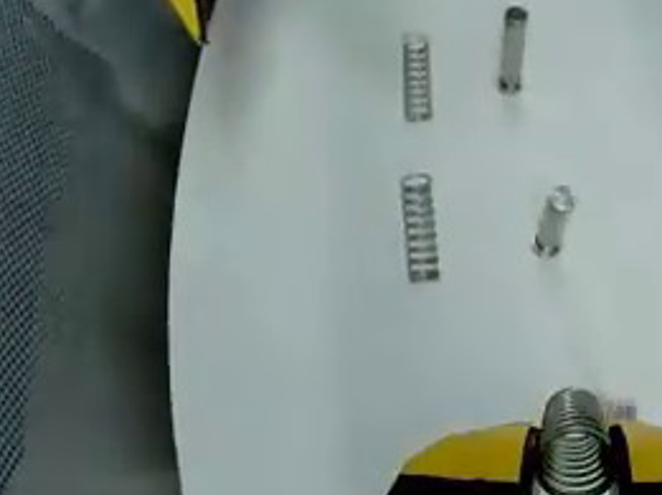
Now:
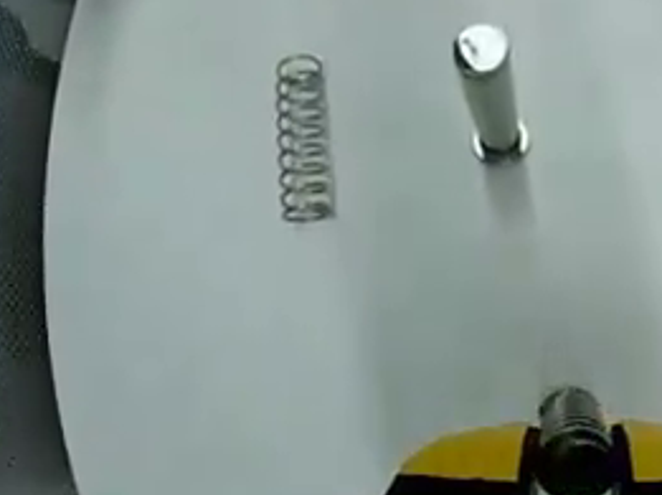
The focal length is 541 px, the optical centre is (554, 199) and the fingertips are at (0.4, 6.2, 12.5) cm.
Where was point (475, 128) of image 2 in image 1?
[535, 232]
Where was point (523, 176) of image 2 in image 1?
[561, 267]
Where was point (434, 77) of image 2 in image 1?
[506, 198]
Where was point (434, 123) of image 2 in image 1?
[506, 228]
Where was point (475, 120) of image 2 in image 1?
[538, 229]
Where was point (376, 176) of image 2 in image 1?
[468, 260]
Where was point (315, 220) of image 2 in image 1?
[428, 284]
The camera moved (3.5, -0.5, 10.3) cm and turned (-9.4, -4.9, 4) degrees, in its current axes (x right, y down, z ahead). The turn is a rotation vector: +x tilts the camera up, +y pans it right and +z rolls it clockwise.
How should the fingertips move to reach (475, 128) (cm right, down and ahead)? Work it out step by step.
In image 1: (535, 232)
Lens distortion: small
Without the rotation = (535, 232) rotated by (9.4, 4.9, -4) degrees = (581, 143)
Parallax in x = 581 - 475 = 106 px
Pixels from centre = 581 - 554 = 27 px
Depth = (focal length * move right - pixels from centre * move ahead) / parallax = (541 * 3.5 - 27 * 10.3) / 106 = (1893.5 - 278.1) / 106 = 1615.4 / 106 = 15.2 cm
Right of the camera = (x - centre x) * depth / focal length = (475 - 554) * 15.2 / 541 = -2.2 cm
Down from the camera = (y - centre y) * depth / focal length = (128 - 199) * 15.2 / 541 = -2.0 cm
From the fingertips = (right, down, depth) - fingertips = (-2.2, -2.0, 15.2) - (0.4, 6.2, 12.5) = (-2.6, -8.2, 2.7) cm
Would the fingertips close on that exact spot? no
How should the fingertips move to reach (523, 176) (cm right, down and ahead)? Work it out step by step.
In image 1: (561, 267)
Lens distortion: small
Without the rotation = (561, 267) rotated by (9.4, 4.9, -4) degrees = (609, 176)
Parallax in x = 609 - 523 = 86 px
Pixels from centre = 609 - 554 = 55 px
Depth = (focal length * move right - pixels from centre * move ahead) / parallax = (541 * 3.5 - 55 * 10.3) / 86 = (1893.5 - 566.5) / 86 = 1327 / 86 = 15.4 cm
Right of the camera = (x - centre x) * depth / focal length = (523 - 554) * 15.4 / 541 = -0.9 cm
Down from the camera = (y - centre y) * depth / focal length = (176 - 199) * 15.4 / 541 = -0.7 cm
From the fingertips = (right, down, depth) - fingertips = (-0.9, -0.7, 15.4) - (0.4, 6.2, 12.5) = (-1.3, -6.9, 2.9) cm
Would the fingertips close on that exact spot? no
